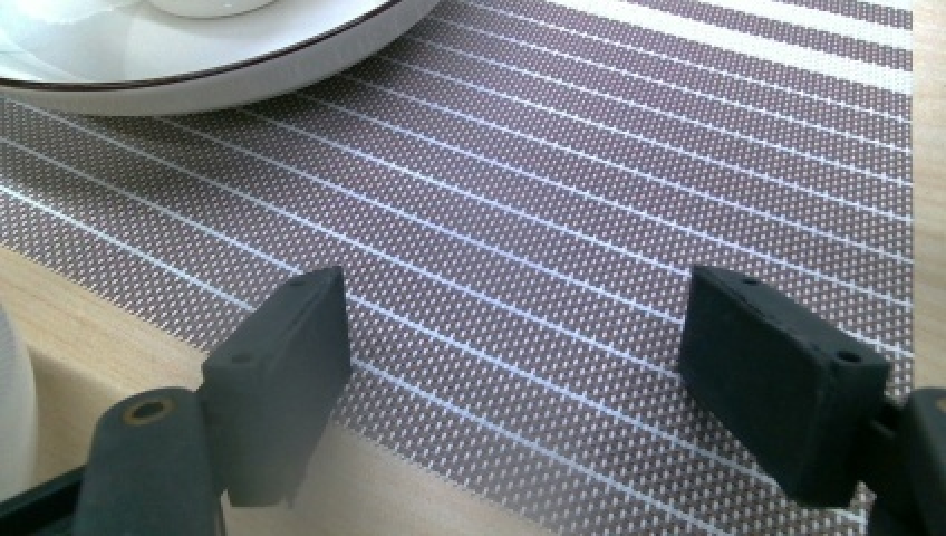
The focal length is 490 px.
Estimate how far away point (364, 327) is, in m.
0.110
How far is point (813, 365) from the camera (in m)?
0.064
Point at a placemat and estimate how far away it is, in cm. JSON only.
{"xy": [572, 146], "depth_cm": 13.6}
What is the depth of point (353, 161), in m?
0.134
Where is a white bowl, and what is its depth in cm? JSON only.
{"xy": [99, 56], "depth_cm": 14.6}
